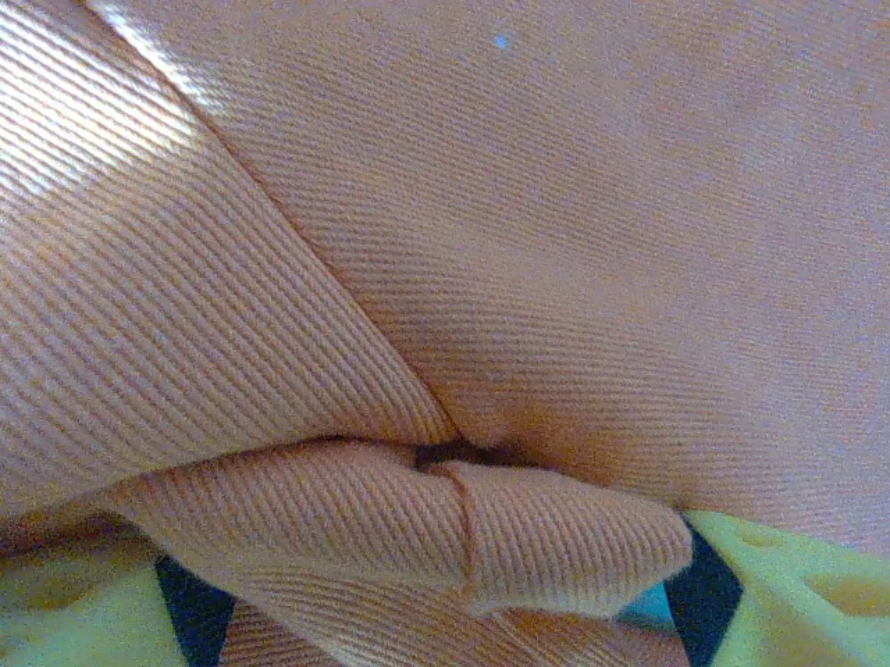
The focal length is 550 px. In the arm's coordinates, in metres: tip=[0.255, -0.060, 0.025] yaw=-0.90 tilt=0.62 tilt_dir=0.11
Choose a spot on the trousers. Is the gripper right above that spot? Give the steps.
Trousers: at (556, 544)
Where the gripper would land: (451, 503)
Error right in the picture ≈ 0.007 m
Error up in the picture ≈ 0.001 m
Picture right, in the arm's axes = (cos(yaw), sin(yaw)) = (cos(-0.90), sin(-0.90)) = (0.622, -0.783)
Picture up, in the arm's axes = (-sin(yaw), cos(yaw)) = (0.783, 0.622)
Move = error right × picture right + error up × picture up = 0.007 × (0.622, -0.783) + 0.001 × (0.783, 0.622) = (0.005, -0.005) m
Target = tip + move = (0.255, -0.060) + (0.005, -0.005) = (0.260, -0.065) m
Distance to move = √(0.005² + (-0.005)²) = 0.007 m
Lined up (within 0.02 m)? 0.007 < 0.02, so yes
